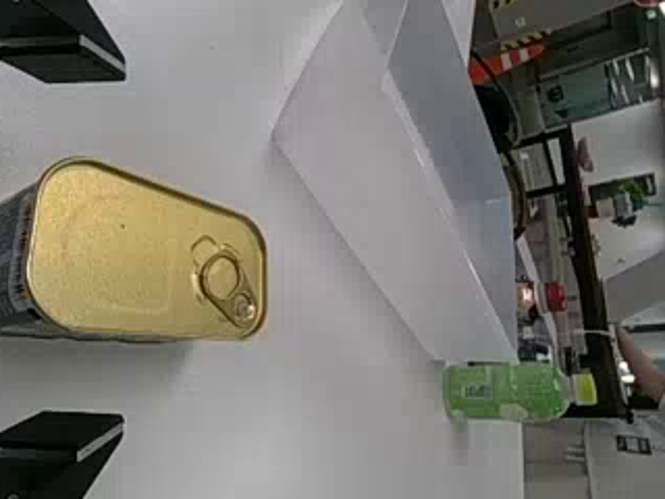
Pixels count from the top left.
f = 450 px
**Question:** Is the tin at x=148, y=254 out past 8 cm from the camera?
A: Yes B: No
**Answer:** A: Yes

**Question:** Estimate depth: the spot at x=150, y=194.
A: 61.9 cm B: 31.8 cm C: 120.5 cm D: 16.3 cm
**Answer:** D: 16.3 cm

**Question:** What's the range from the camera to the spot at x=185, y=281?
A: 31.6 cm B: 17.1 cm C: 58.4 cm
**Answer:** B: 17.1 cm

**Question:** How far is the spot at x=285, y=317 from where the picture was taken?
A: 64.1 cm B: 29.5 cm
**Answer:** B: 29.5 cm

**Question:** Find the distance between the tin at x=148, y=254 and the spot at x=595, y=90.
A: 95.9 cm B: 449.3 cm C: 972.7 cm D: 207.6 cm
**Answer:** C: 972.7 cm

